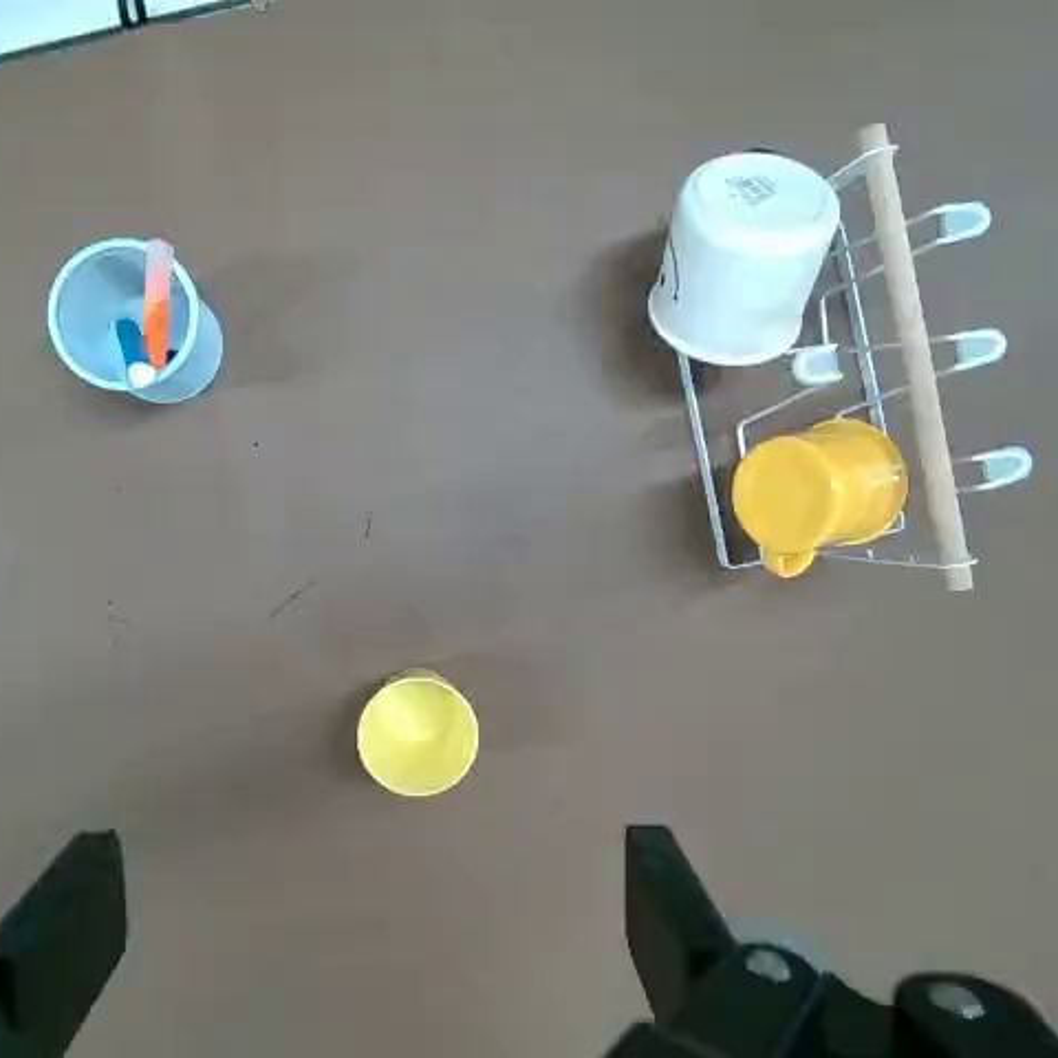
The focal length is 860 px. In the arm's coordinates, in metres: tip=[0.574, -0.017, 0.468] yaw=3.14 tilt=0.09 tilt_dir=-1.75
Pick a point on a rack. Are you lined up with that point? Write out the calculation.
Rack: at (926, 375)
Going straight down, the gripper lands at: (408, 590)
Offset right in the image ≈ 0.274 m
Offset up in the image ≈ 0.127 m
Image right, in the arm's axes = (cos(yaw), sin(yaw)) = (cos(3.14), sin(3.14)) = (-1.000, 0.002)
Image up, in the arm's axes = (-sin(yaw), cos(yaw)) = (-0.002, -1.000)
Move = offset right · image right + offset up · image up = 0.274 · (-1.000, 0.002) + 0.127 · (-0.002, -1.000) = (-0.274, -0.126) m
New position = tip + move = (0.574, -0.017) + (-0.274, -0.126) = (0.300, -0.143) m
Length of the move = √((-0.274)² + (-0.126)²) = 0.302 m
Lined up (within 0.02 m)? 0.302 ≥ 0.02, so no
